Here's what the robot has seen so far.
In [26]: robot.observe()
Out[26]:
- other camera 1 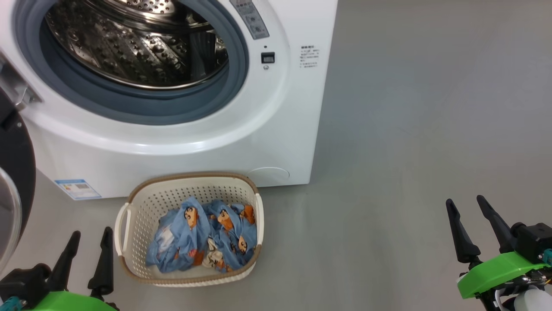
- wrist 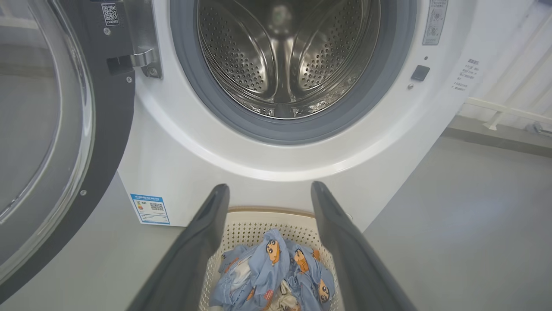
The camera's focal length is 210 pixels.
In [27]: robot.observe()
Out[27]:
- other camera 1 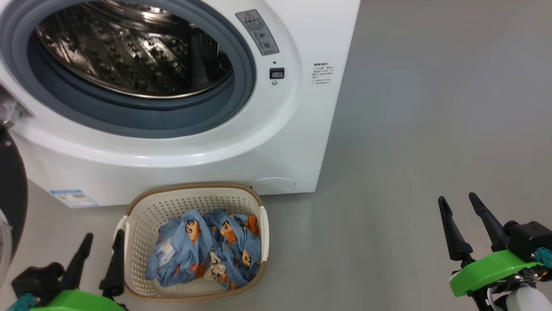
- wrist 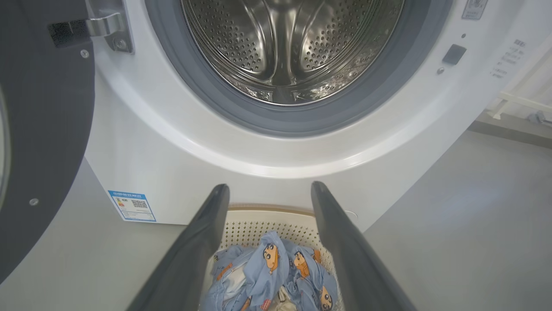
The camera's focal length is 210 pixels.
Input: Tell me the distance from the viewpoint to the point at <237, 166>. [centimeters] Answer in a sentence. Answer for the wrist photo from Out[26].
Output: In camera coordinates, the point at <237, 166> has a depth of 40.7 cm.
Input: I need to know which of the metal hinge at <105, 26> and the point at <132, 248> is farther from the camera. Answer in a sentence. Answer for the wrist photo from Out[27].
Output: Between the metal hinge at <105, 26> and the point at <132, 248>, the more distant from the lens is the point at <132, 248>.
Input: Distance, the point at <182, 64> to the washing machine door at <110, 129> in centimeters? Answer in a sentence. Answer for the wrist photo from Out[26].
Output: Taking depth into account, the point at <182, 64> and the washing machine door at <110, 129> are 12.0 cm apart.
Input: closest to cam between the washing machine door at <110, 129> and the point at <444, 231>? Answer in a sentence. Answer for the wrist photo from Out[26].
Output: Comparing the washing machine door at <110, 129> and the point at <444, 231>, the smaller distance from the camera belongs to the washing machine door at <110, 129>.
